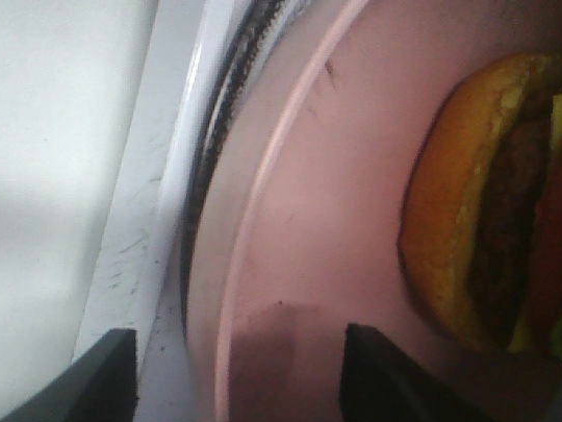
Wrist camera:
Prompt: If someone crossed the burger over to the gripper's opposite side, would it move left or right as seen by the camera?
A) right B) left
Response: B) left

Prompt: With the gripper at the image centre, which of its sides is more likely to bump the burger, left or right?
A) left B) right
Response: B) right

